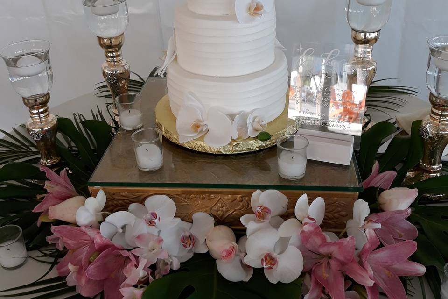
Longest dimension, the clear glass votive holder at (292, 156) vs the gold cake stand base: which is greater?
(a) the gold cake stand base
(b) the clear glass votive holder
Answer:
(a)
Need depth of the gold cake stand base from the camera.
(a) 4.2 m
(b) 2.8 m
(c) 1.9 m
(d) 1.2 m
Answer:
(d)
Distance of the carved gold pedestal at (229, 203) relative to the gold cake stand base at (232, 146)? A rough figure will do.
Answer:
0.1 m
is the clear glass votive holder at (292, 156) over 0.07 m wide
(a) Yes
(b) No
Answer:
(b)
